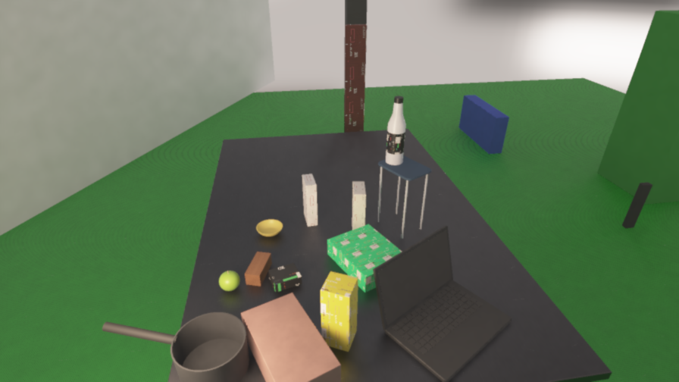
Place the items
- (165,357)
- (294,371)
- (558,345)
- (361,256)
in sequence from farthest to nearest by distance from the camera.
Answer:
(165,357)
(361,256)
(558,345)
(294,371)

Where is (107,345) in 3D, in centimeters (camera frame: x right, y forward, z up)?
(-106.2, 184.8, -70.7)

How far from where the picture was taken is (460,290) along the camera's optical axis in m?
1.20

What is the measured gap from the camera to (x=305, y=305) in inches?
46.01

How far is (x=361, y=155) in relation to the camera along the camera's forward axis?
2052 millimetres

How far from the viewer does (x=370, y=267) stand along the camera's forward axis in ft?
4.00

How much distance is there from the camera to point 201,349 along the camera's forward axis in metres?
1.03

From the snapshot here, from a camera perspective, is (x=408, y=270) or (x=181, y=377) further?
(x=408, y=270)

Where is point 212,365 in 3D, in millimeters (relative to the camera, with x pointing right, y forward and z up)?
(-312, 990, -429)

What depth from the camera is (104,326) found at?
945 mm

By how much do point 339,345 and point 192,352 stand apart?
1.231 ft

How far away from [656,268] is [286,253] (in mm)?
2216

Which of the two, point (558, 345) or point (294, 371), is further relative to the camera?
point (558, 345)

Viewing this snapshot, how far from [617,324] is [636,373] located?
0.900ft

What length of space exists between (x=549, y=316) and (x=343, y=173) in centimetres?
104.0

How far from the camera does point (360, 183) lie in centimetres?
142.1

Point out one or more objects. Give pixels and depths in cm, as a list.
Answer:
- bowl [269, 227]: 149.6 cm
- box [310, 199]: 145.5 cm

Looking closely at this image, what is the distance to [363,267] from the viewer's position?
1.22 meters
